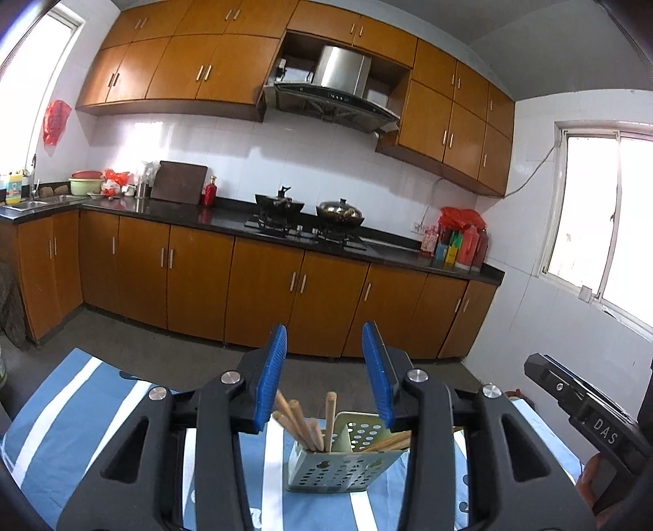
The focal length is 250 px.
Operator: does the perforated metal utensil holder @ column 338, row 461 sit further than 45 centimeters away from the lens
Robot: No.
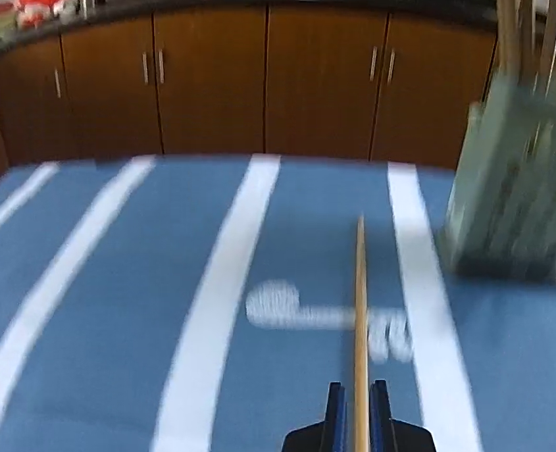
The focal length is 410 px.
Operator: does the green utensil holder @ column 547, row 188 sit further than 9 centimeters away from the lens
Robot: Yes.
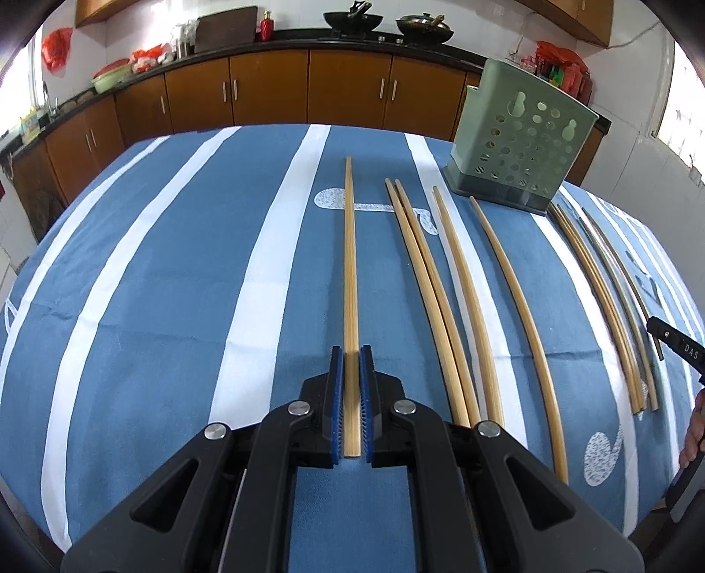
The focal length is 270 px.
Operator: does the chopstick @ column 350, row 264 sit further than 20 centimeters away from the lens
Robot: No.
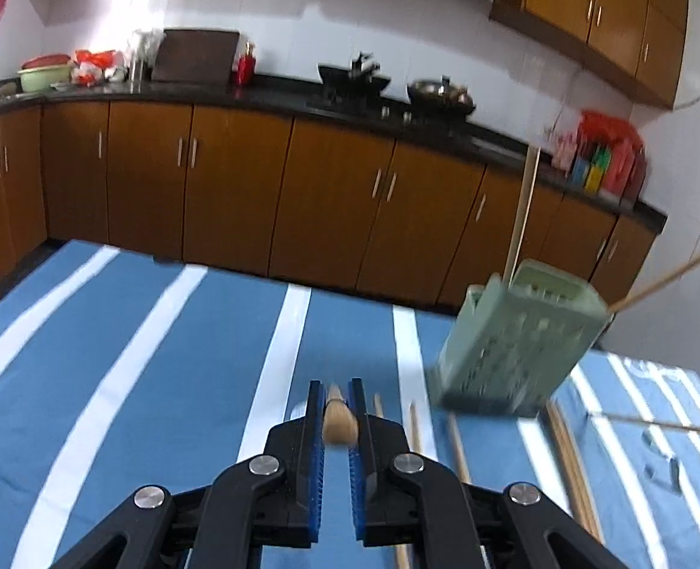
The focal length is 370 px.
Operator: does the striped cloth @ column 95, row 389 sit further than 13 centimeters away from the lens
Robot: Yes.
